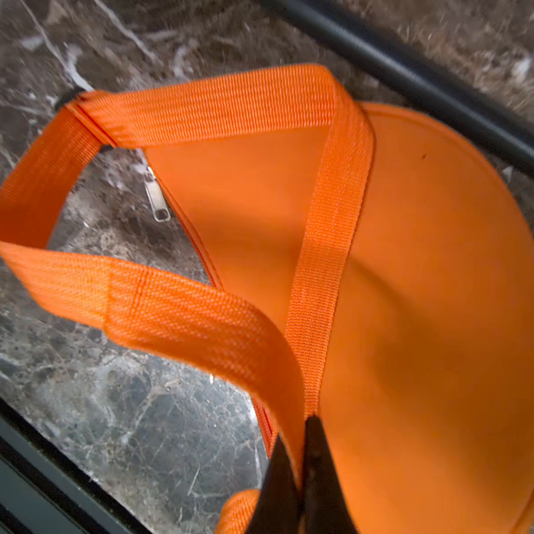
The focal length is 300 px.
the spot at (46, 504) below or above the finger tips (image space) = below
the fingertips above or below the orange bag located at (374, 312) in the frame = below
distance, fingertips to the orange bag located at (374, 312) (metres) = 0.073
